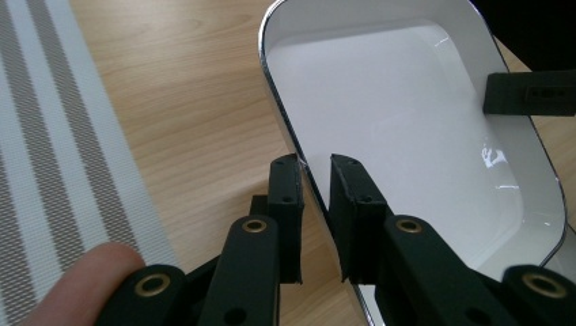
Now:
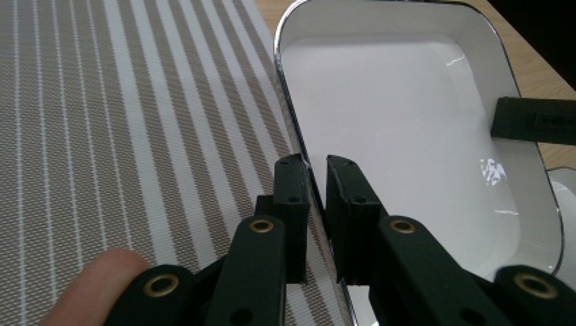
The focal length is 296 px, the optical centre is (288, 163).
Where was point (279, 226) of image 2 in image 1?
on the gripper
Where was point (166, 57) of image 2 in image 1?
out of view
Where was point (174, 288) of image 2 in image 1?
on the gripper
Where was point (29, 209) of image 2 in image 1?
out of view
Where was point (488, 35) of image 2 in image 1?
moved
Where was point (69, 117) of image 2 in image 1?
out of view
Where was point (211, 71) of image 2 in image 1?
out of view
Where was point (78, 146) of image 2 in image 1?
out of view
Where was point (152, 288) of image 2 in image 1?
on the gripper
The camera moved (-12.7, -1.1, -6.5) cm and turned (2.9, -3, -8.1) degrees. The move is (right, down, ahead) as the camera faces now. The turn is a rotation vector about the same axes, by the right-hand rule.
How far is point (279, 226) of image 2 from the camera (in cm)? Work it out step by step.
Same point in image 1: it moves with the camera, so can't triangulate
Estimated depth ≈ 7.0 cm
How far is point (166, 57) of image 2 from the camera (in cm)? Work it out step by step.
Same point in image 1: out of view, so can't triangulate
Estimated depth ≈ 25.4 cm
